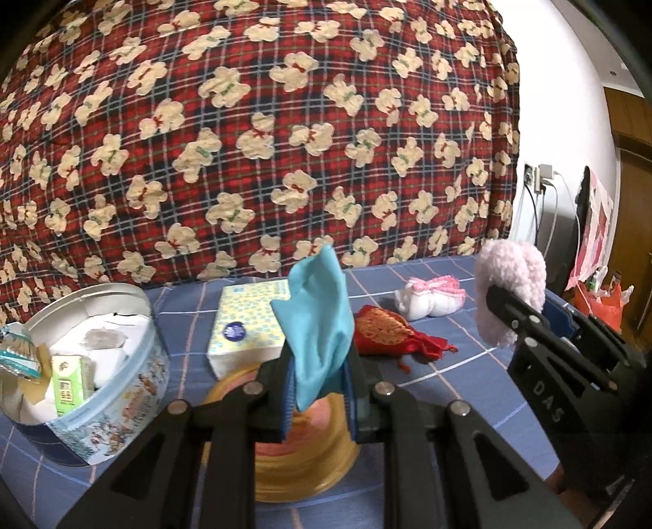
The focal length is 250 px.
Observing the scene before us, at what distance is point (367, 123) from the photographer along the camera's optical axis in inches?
14.63

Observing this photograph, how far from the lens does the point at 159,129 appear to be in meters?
0.26

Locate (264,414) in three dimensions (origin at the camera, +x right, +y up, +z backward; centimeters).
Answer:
(-1.7, -4.3, -7.0)

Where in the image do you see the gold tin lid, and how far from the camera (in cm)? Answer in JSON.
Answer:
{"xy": [304, 460], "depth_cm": 11.4}

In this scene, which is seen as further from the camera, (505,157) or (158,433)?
(505,157)

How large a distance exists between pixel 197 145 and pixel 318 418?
1.231 feet

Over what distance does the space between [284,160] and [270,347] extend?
29.1 centimetres

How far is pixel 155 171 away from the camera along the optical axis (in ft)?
0.96

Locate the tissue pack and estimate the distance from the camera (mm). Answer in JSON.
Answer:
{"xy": [249, 326], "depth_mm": 230}

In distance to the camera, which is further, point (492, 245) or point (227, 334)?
point (227, 334)

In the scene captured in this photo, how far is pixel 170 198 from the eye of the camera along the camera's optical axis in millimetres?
325

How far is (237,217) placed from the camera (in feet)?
1.25

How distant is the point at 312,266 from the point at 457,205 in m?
0.54

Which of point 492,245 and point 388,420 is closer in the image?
point 388,420

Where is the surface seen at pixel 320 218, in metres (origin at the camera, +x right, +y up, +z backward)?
(0.002, 0.108, -0.438)

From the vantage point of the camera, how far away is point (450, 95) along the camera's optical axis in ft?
1.25

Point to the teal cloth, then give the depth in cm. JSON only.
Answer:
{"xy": [318, 326], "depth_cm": 10.5}

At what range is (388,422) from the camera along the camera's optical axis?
0.220ft

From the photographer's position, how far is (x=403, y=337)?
0.26 meters

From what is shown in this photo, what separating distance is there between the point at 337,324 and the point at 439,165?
503 millimetres
